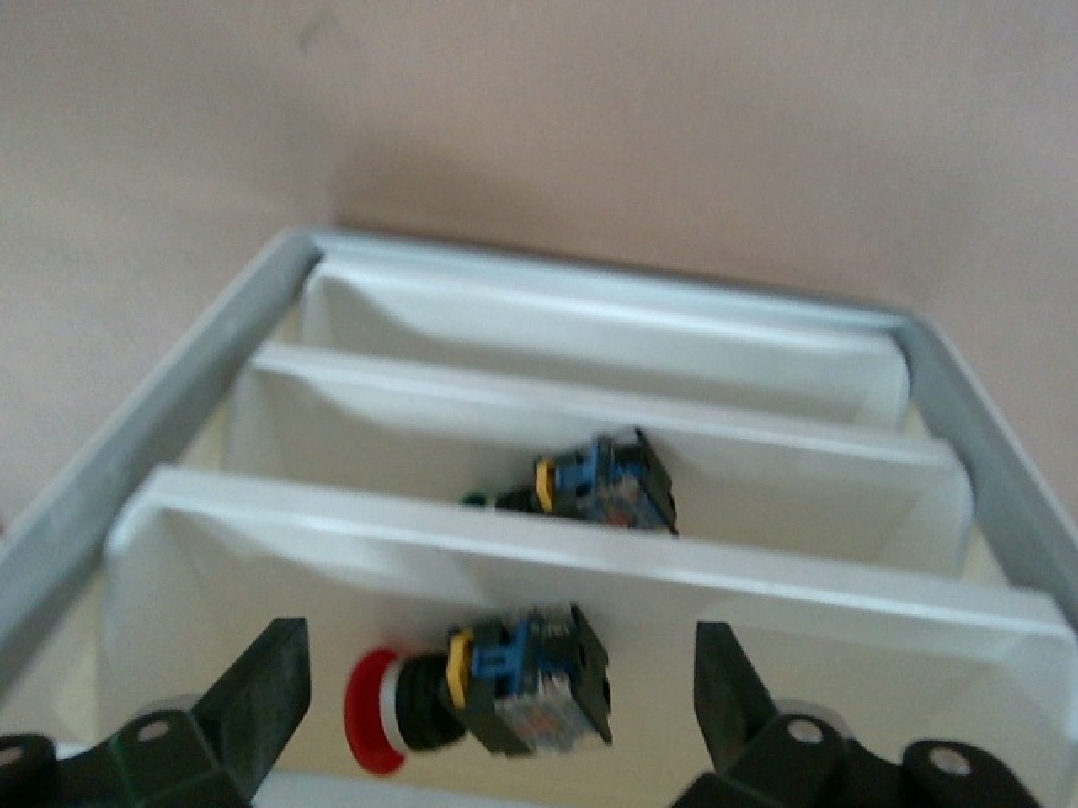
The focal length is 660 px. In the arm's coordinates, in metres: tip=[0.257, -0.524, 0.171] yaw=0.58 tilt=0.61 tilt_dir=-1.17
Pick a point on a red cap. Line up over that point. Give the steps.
Red cap: pixel (376, 734)
Spot straight below the gripper: (517, 577)
Error right in the picture ≈ -0.042 m
Error up in the picture ≈ -0.050 m
Picture right, in the arm's axes = (cos(yaw), sin(yaw)) = (cos(0.58), sin(0.58)) = (0.836, 0.548)
Picture up, in the arm's axes = (-sin(yaw), cos(yaw)) = (-0.548, 0.836)
Move = error right × picture right + error up × picture up = -0.042 × (0.836, 0.548) + (-0.050) × (-0.548, 0.836) = (-0.008, -0.065) m
Target = tip + move = (0.257, -0.524) + (-0.008, -0.065) = (0.249, -0.589) m
Distance to move = √((-0.008)² + (-0.065)²) = 0.065 m
Lined up to begin with (within 0.02 m)? 0.065 ≥ 0.02, so no
